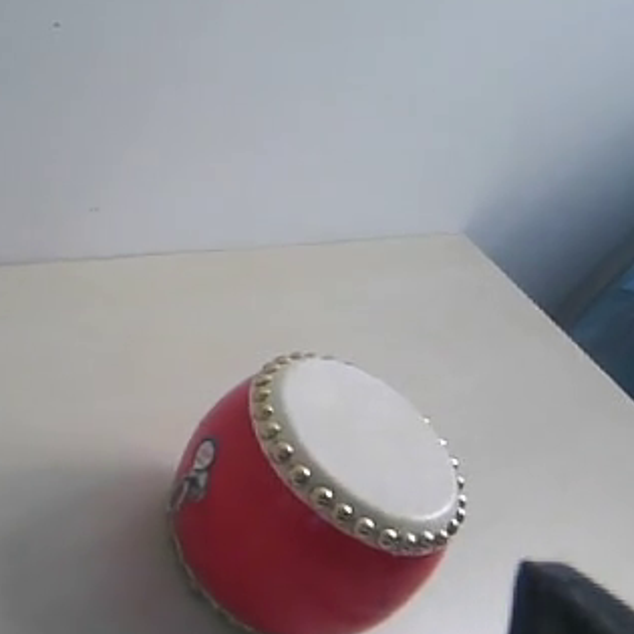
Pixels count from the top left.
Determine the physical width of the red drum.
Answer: Probably around 14.3 cm.
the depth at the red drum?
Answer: 43.7 cm.
